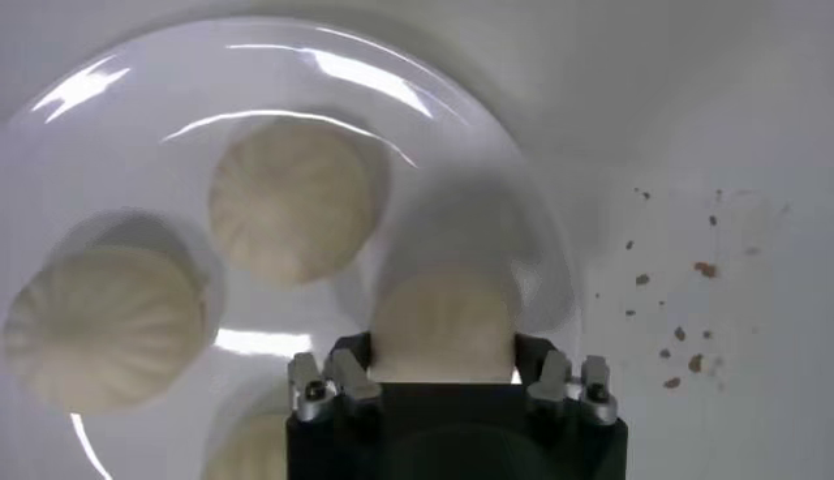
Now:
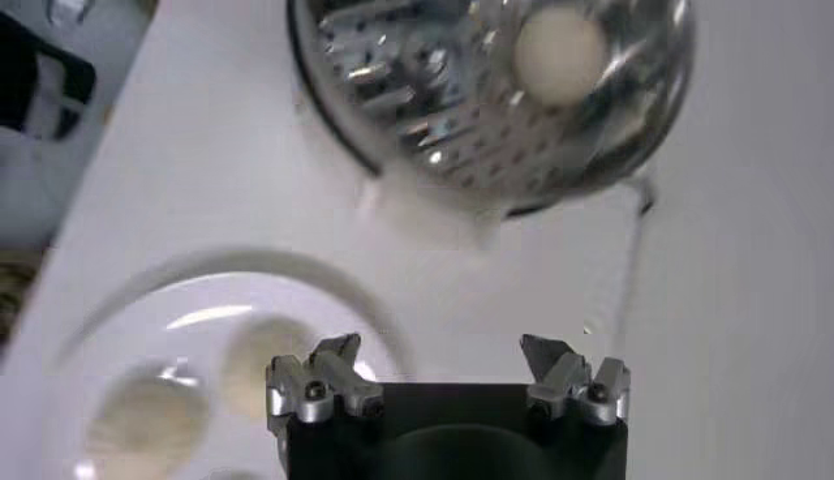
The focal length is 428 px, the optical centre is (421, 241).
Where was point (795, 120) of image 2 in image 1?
out of view
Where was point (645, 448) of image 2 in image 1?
out of view
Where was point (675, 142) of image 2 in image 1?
out of view
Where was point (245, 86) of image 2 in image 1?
out of view
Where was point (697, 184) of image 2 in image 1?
out of view
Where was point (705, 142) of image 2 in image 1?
out of view
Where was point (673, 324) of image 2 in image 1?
out of view
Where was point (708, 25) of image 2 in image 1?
out of view
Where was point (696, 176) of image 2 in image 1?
out of view
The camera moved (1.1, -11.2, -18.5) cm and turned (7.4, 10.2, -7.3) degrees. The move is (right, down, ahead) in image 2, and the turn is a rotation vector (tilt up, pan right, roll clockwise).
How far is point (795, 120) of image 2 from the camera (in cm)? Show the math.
Same point in image 1: out of view, so can't triangulate
Depth ≈ 59.1 cm
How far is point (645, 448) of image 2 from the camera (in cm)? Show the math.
Same point in image 1: out of view, so can't triangulate
Depth ≈ 48.4 cm
